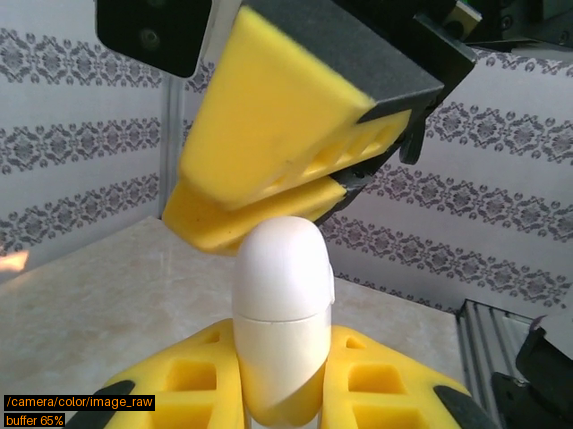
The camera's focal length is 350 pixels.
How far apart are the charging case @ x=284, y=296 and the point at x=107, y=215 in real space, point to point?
They're about 30.5 inches apart.
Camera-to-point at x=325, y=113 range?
Roughly 2.7 inches.
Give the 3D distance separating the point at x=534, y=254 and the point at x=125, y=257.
~30.5 inches
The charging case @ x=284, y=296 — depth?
About 2.6 inches from the camera.
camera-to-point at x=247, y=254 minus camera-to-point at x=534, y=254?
My estimate is -22.8 inches.
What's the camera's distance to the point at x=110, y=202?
It's about 29.4 inches away.
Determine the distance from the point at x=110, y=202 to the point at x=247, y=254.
The distance is about 30.0 inches.
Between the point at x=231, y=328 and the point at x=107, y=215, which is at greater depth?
The point at x=107, y=215 is the more distant one.
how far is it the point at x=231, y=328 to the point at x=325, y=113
2.1 inches or so.
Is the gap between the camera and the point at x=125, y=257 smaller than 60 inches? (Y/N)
Y
